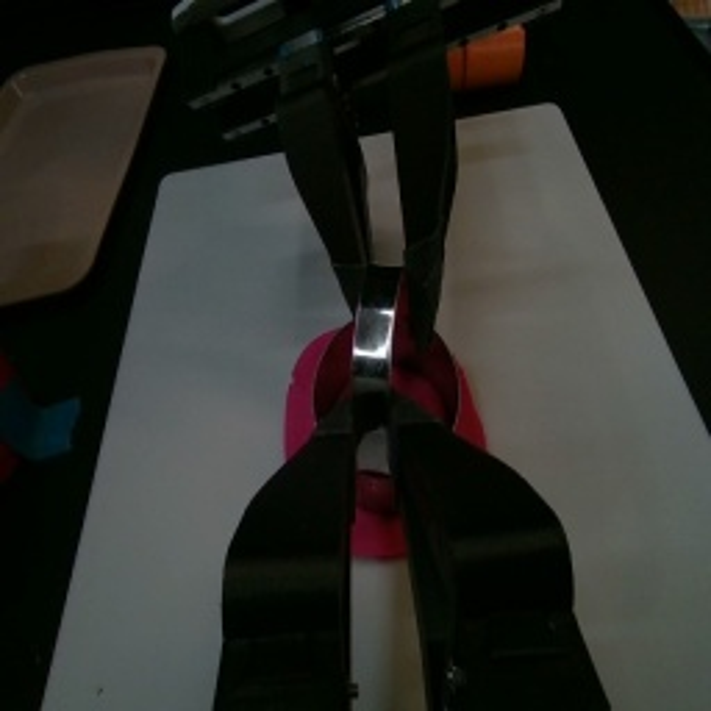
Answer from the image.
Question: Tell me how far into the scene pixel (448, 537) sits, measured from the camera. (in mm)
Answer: approx. 76 millimetres

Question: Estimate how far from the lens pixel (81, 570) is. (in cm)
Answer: approx. 18 centimetres

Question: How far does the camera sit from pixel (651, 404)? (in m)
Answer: approx. 0.18 metres

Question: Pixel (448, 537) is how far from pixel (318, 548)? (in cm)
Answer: approx. 2 centimetres

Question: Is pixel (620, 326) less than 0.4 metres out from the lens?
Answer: yes

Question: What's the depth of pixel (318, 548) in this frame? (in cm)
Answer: approx. 7 centimetres

